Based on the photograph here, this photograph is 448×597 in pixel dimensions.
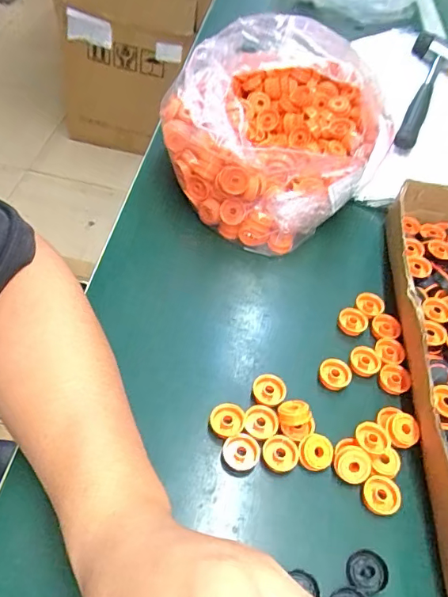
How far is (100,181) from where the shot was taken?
1.701 m

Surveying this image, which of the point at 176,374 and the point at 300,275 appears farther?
the point at 300,275

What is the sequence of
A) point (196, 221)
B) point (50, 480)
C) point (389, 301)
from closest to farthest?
point (50, 480) < point (389, 301) < point (196, 221)

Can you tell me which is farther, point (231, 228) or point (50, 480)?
point (231, 228)

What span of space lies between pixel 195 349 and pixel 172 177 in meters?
0.200

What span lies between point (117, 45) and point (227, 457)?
1.651 meters

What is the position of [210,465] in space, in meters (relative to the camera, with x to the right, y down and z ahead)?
(-0.009, 0.120, 0.339)

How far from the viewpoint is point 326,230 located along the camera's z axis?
50.9cm

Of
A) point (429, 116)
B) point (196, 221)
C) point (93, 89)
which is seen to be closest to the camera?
point (196, 221)

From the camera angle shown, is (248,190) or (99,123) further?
(99,123)

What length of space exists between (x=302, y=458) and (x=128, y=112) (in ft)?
5.524

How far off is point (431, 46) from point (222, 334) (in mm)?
530

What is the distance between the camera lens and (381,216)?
0.524 metres

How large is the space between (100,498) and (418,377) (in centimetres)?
24.0

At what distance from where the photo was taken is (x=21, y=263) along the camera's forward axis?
329mm

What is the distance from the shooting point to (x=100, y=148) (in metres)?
1.815

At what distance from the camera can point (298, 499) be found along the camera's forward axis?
1.092ft

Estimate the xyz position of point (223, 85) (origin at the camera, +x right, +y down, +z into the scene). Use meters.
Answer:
(0.000, -0.207, 0.459)

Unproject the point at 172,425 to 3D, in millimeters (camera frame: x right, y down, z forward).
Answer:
(-39, 95, 354)

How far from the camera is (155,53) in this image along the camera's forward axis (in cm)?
159.1

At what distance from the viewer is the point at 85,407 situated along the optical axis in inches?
11.04

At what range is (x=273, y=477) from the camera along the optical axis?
340mm

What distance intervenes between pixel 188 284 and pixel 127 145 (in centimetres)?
154.6
